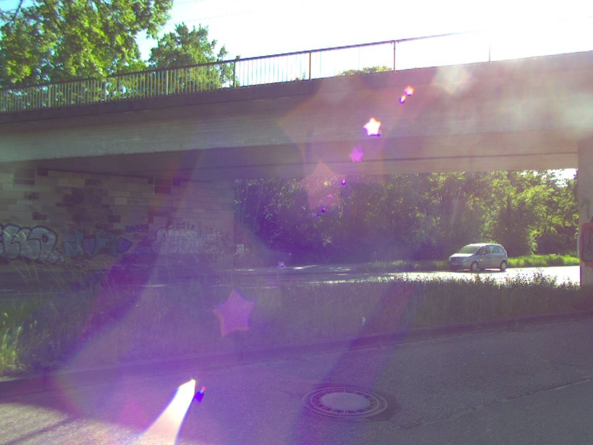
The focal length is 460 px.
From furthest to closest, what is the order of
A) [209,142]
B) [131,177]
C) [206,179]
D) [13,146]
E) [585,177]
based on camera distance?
[206,179] > [131,177] > [13,146] > [209,142] > [585,177]

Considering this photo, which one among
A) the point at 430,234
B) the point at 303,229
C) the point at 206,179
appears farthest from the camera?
the point at 430,234

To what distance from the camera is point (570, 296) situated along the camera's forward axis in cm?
908

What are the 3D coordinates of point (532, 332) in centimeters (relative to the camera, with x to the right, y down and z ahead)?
(371, 166, 707)

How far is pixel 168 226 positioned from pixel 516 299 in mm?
18088

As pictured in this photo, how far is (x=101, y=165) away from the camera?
20.7 m

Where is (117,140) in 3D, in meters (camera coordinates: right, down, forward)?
(-6.69, -2.93, 17.15)

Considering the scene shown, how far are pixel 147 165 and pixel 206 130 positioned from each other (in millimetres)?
6048

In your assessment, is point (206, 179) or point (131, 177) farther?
point (206, 179)

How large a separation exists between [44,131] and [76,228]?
476 centimetres

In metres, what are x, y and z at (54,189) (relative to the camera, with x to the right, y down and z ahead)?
(-10.89, -1.41, 20.68)

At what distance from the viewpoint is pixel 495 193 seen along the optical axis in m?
40.6

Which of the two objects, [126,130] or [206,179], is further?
[206,179]

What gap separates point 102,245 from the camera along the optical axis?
70.9ft

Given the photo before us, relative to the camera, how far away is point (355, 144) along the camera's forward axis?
1557 centimetres

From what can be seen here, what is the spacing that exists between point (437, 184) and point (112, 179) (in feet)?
82.9

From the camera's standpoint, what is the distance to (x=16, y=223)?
19930mm

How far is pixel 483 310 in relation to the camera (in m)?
7.73

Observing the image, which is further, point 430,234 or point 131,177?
point 430,234

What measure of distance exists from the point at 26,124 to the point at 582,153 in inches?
773

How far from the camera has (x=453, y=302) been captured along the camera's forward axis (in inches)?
312

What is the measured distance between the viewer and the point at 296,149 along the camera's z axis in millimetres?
16485

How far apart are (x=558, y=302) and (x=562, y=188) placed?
5510 cm
